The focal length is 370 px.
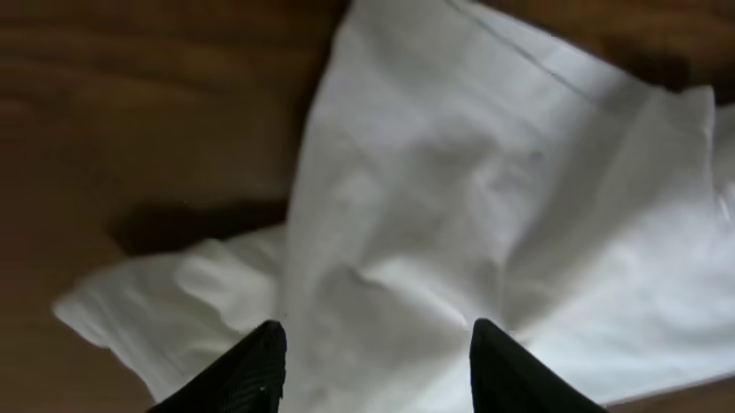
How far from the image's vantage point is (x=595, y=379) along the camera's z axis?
0.208 m

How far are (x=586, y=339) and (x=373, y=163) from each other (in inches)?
5.65

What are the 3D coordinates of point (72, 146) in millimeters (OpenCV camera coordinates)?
(-130, -27, 161)

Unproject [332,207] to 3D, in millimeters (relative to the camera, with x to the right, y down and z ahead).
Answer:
(-16, 0, 162)

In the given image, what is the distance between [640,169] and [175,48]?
0.667 ft

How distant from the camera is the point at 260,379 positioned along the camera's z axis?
0.076 metres

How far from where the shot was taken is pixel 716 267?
0.605 ft

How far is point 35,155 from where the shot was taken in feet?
0.531

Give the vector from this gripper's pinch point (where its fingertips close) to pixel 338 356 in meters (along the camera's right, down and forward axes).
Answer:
(-0.013, 0.031, 0.066)

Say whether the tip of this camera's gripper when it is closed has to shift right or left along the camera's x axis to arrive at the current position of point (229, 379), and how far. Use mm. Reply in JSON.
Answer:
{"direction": "left", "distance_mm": 23}

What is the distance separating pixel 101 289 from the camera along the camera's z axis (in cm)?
13.9

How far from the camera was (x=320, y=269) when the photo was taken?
16.2 centimetres

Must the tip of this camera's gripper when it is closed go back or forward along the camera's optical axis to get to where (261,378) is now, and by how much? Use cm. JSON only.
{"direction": "back", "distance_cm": 1.8}

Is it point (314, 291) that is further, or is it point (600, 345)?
point (600, 345)

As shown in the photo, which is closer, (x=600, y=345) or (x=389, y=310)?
(x=389, y=310)

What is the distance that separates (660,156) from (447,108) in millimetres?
96

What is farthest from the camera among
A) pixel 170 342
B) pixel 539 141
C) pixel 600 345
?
pixel 600 345

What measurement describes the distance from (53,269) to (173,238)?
6.4 cm

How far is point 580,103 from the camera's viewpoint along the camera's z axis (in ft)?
0.529

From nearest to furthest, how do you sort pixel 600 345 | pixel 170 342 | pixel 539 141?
pixel 170 342, pixel 539 141, pixel 600 345

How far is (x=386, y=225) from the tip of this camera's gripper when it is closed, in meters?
0.074

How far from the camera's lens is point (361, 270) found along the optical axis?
0.163m

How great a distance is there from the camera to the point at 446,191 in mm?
166

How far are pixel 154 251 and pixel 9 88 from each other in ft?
0.286

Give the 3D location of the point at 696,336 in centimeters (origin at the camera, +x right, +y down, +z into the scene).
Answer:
(17.9, 7.1, 20.2)

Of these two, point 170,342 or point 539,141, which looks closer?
point 170,342

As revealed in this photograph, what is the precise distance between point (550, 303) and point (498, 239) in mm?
36
